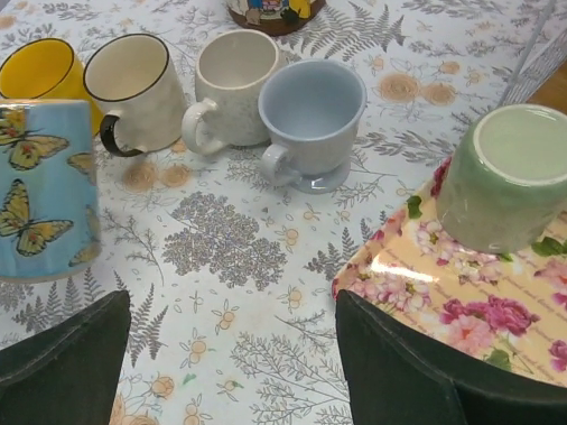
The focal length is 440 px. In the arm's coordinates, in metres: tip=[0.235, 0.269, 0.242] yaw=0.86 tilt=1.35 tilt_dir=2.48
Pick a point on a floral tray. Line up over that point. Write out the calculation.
Floral tray: pixel (518, 310)
Going straight down, the gripper lands at: (295, 397)
Error right in the image ≈ 0.177 m
Error up in the image ≈ 0.058 m
Image right, in the arm's axes = (cos(yaw), sin(yaw)) = (cos(0.86), sin(0.86)) = (0.652, 0.758)
Image up, in the arm's axes = (-sin(yaw), cos(yaw)) = (-0.758, 0.652)
Move = error right × image right + error up × image up = 0.177 × (0.652, 0.758) + 0.058 × (-0.758, 0.652) = (0.071, 0.172) m
New position = tip + move = (0.235, 0.269) + (0.071, 0.172) = (0.306, 0.441) m
Length of the move = √(0.071² + 0.172²) = 0.186 m
Already lined up (within 0.02 m)? 0.186 ≥ 0.02, so no
